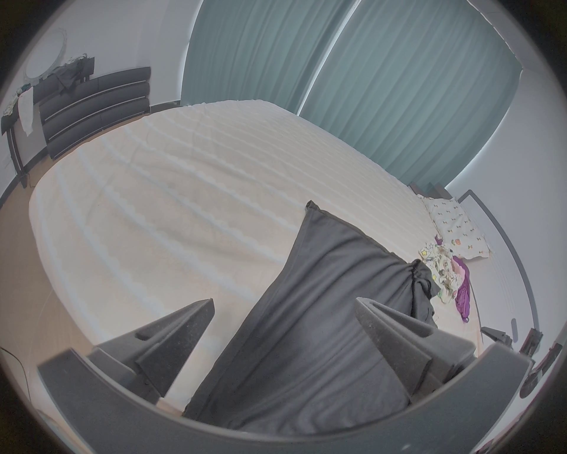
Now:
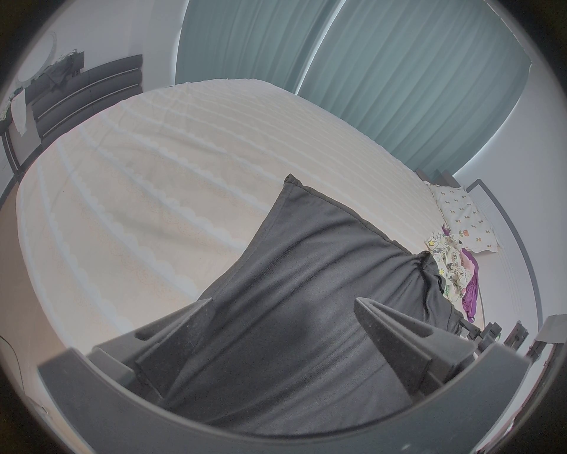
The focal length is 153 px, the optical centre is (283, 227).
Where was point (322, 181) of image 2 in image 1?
[332, 204]
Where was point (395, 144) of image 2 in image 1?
[391, 159]
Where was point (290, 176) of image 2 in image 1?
[310, 202]
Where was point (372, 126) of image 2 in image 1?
[369, 142]
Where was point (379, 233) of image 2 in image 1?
[379, 246]
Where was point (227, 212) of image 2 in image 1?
[267, 233]
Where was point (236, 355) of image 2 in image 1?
[289, 342]
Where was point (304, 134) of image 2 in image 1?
[313, 159]
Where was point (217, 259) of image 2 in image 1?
[267, 270]
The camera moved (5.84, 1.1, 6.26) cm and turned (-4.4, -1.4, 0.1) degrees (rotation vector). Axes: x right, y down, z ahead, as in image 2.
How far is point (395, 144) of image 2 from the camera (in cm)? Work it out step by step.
Match in image 1: (391, 159)
Lens distortion: too large to triangulate
Depth ≈ 114.6 cm
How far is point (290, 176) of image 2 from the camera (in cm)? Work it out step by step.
Match in image 1: (310, 202)
Lens distortion: small
Corrected for the turn = (310, 202) rotated by (4.4, 1.4, -0.1) degrees = (314, 190)
Shift in x = 314 - 290 = 24 px
Pixels from centre = 314 - 283 = 31 px
Depth = (focal length × move right - pixels from centre × move ahead) / shift = (153 × 5.84 - 31 × 6.26) / 24 = (893.52 - 194.06) / 24 = 699.46 / 24 = 29.1 cm
